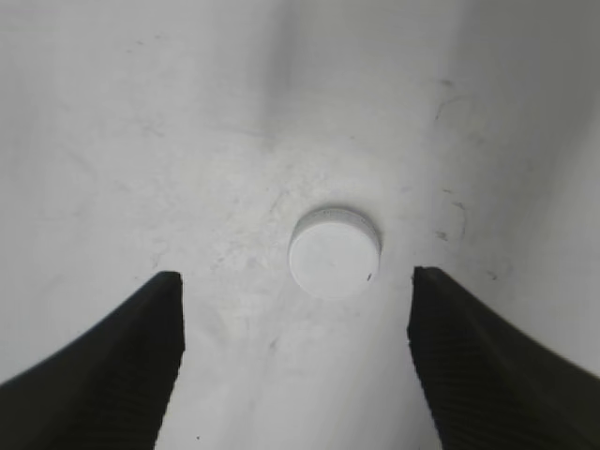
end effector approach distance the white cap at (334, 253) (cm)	6.8
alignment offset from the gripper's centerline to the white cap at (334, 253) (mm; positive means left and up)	-17, -25
